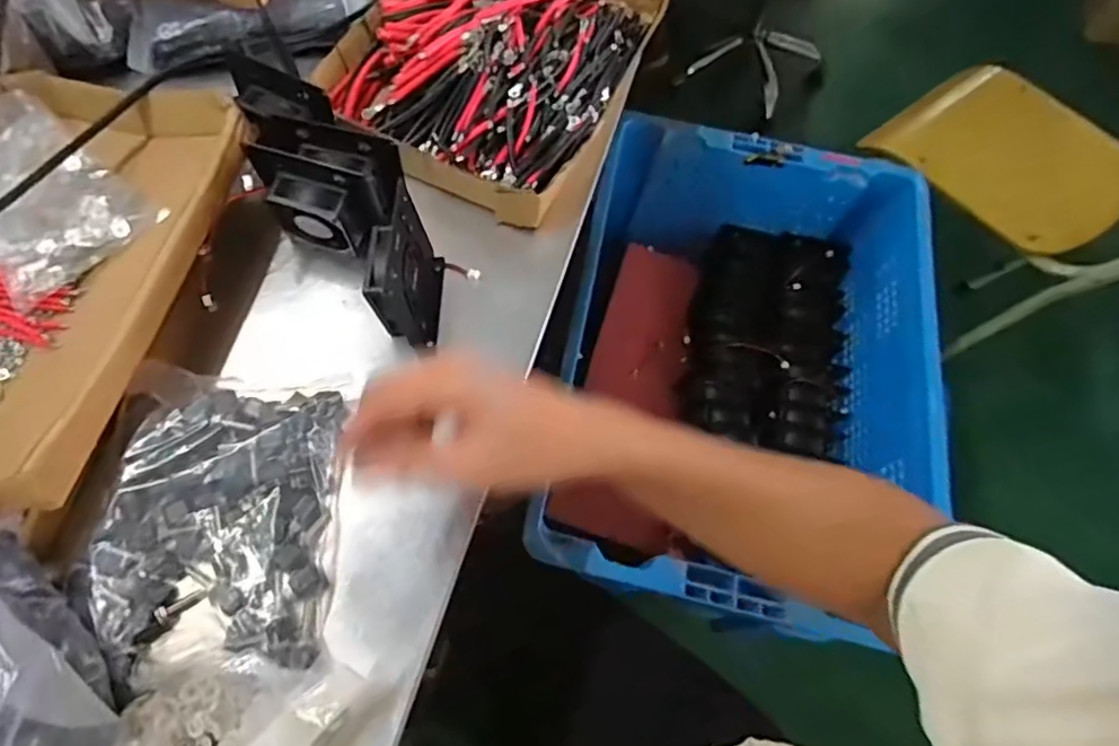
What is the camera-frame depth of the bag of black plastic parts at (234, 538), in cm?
40.5
